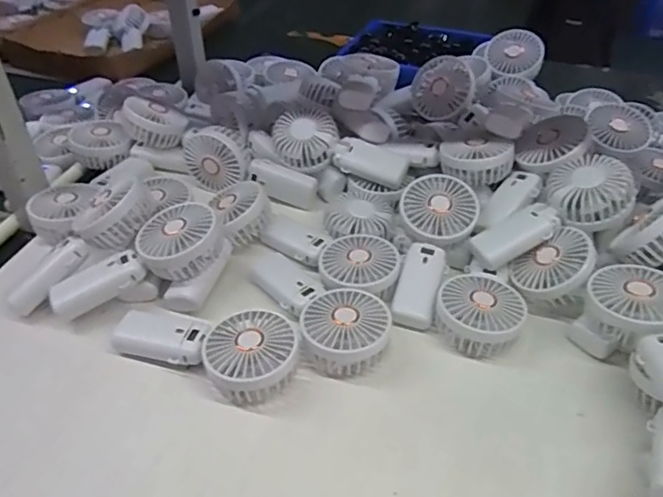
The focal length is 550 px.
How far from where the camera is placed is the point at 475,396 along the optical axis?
1.667 ft

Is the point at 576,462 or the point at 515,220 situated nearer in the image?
the point at 576,462

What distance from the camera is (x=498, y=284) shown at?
0.570 metres

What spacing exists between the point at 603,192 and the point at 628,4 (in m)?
1.792

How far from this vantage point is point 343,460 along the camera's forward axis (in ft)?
1.525

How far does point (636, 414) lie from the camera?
0.484 m

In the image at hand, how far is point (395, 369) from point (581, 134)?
362mm

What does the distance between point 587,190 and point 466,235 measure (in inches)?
5.24

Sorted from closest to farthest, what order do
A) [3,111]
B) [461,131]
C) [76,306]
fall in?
[76,306]
[3,111]
[461,131]

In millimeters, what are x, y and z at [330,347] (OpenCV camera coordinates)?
(-1, 92, 509)

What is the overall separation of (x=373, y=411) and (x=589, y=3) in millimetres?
1968

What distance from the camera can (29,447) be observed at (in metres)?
0.464

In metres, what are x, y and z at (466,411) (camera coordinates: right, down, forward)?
(0.123, 0.149, 0.499)

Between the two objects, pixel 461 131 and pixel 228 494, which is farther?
pixel 461 131

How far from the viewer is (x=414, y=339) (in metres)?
0.549

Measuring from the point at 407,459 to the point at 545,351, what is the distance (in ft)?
0.618

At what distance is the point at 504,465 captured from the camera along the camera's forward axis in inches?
18.07

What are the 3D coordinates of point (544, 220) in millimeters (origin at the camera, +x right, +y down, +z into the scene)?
(229, -30, 588)

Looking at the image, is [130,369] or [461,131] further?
[461,131]

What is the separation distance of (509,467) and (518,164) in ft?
1.207

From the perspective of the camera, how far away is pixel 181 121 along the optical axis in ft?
2.650

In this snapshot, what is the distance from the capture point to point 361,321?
1.723 feet

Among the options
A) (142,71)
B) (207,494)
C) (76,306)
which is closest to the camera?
(207,494)
